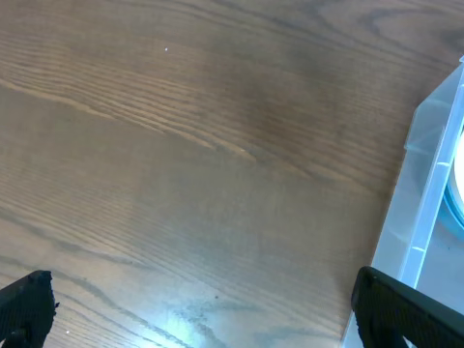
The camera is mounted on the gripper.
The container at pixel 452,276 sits 42.7cm from the gripper's fingertips.
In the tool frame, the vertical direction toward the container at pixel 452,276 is down.
